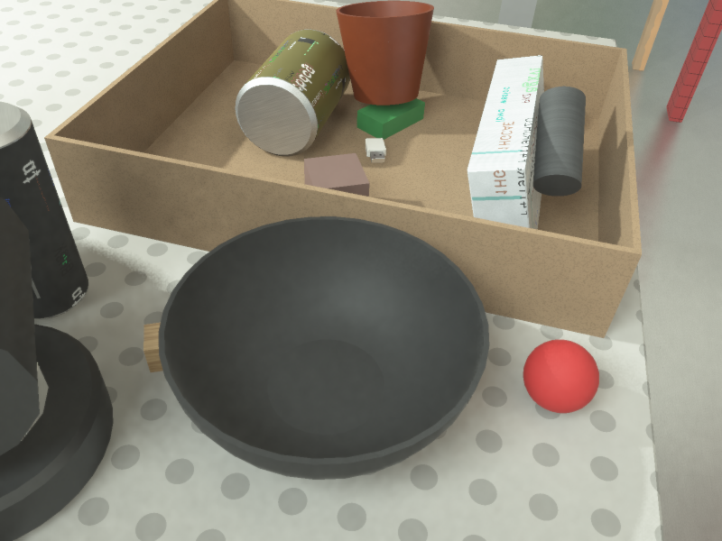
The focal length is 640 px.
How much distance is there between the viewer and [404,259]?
405 millimetres

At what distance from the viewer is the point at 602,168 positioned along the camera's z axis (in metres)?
0.550

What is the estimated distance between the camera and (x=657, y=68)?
2.402 m

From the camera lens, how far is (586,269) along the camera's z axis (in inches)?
15.43

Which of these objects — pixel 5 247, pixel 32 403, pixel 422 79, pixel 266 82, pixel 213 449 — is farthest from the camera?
pixel 422 79

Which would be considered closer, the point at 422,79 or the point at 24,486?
the point at 24,486

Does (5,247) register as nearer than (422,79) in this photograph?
Yes

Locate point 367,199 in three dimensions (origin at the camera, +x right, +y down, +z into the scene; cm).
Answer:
(0.4, -4.5, 40.4)

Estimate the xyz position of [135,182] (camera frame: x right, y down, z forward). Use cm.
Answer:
(-15.8, -6.2, 44.7)

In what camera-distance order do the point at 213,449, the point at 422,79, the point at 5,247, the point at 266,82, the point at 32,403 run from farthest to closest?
the point at 422,79
the point at 266,82
the point at 213,449
the point at 5,247
the point at 32,403

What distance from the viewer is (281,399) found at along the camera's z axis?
0.375 meters

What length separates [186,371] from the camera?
34.7cm

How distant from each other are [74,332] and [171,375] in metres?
0.137

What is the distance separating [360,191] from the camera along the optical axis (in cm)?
47.3

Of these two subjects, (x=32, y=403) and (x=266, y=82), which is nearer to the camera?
(x=32, y=403)

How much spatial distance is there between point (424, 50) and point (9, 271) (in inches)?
16.04

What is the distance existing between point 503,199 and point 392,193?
133mm

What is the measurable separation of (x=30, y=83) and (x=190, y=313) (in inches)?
16.93

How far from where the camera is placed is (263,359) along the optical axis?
395 millimetres

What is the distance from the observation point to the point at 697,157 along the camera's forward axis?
1952 mm

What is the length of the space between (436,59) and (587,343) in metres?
0.346

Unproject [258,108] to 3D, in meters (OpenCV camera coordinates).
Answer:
(-0.086, -0.136, 0.534)

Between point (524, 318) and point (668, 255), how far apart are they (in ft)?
4.435
